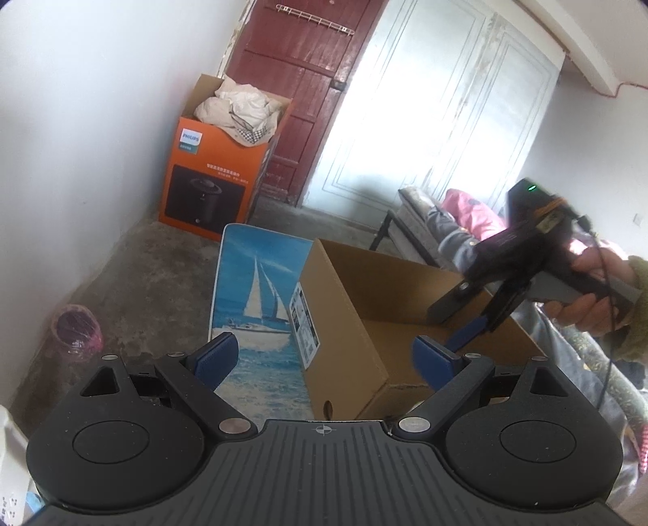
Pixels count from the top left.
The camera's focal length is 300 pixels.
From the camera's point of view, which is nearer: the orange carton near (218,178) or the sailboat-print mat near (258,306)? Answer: the sailboat-print mat
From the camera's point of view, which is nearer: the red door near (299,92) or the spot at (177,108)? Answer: the spot at (177,108)
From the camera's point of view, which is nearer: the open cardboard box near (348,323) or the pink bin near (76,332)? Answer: the open cardboard box
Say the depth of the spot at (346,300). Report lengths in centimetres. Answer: around 26.9cm
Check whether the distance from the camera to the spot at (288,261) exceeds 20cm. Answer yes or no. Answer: yes
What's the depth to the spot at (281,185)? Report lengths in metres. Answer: around 2.100m
